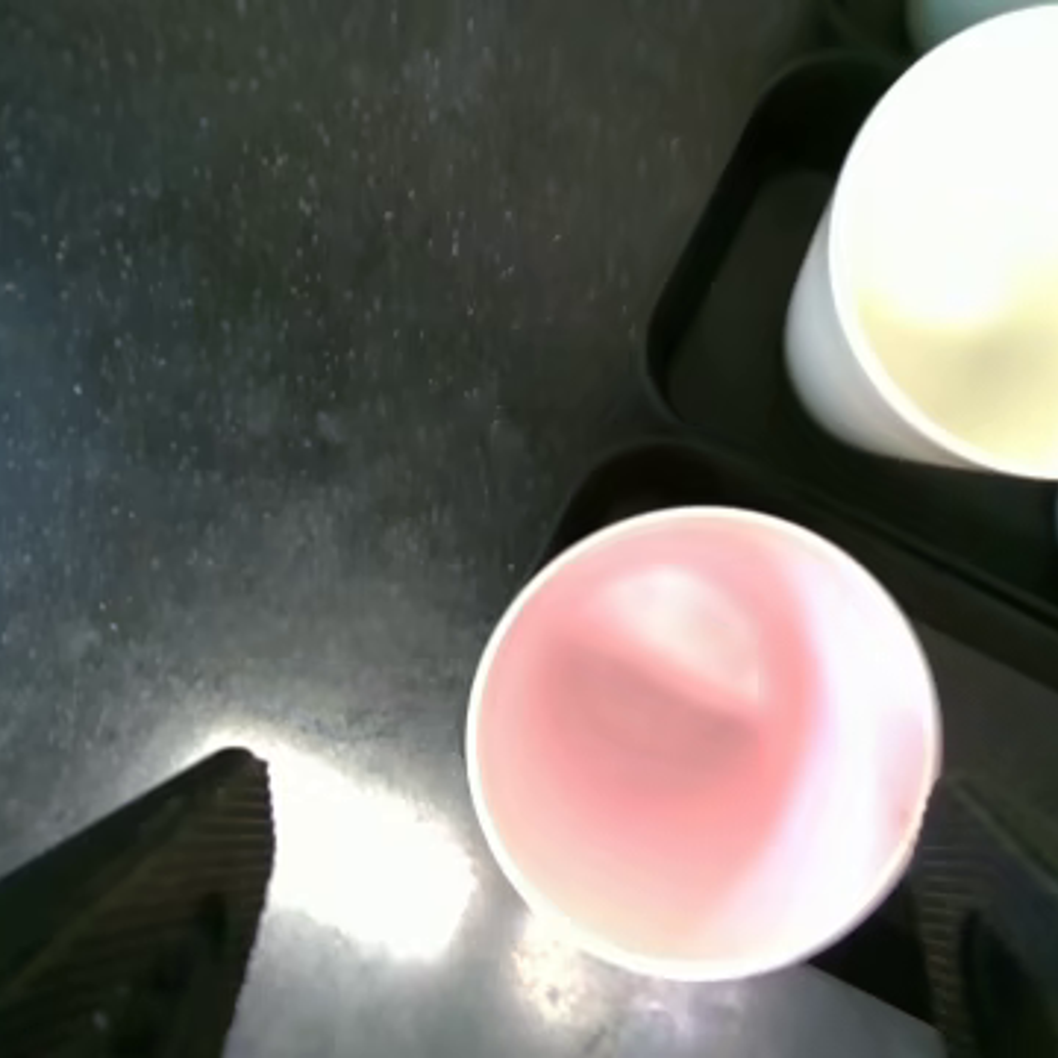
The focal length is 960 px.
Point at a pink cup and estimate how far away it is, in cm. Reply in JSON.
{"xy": [703, 739], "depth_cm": 17.9}
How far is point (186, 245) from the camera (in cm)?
24.7
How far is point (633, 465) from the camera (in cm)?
23.8
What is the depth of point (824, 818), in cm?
16.4
